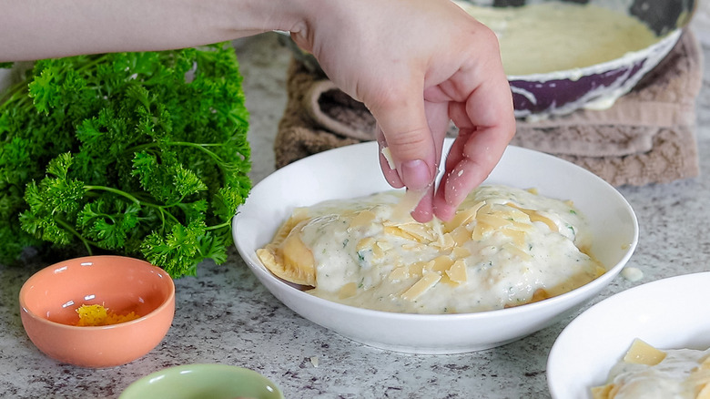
Query: Looking at this photo, what's the depth of the terracotta bowl at column 105, row 291?
Result: Approx. 0.693 m.
Query: distance camera the brown kitchen towel at column 573, row 136
Result: Approx. 0.881 m.
Query: How far does pixel column 532, row 178 lie from the point of view of this shot?
Result: Approx. 0.801 m.
Query: What is the depth value of pixel column 682, row 93?
Result: Approx. 0.915 m.
Query: what is distance of pixel column 267, row 51 to the camera
Result: Approx. 1.178 m.
Query: What's the range from the camera to pixel column 389, row 114?
Result: Approx. 0.621 m.
Query: Measure the straight-line distance from the brown kitchen towel at column 573, row 136 to the terracotta bowl at column 105, row 291.
Result: Approx. 0.364 m.
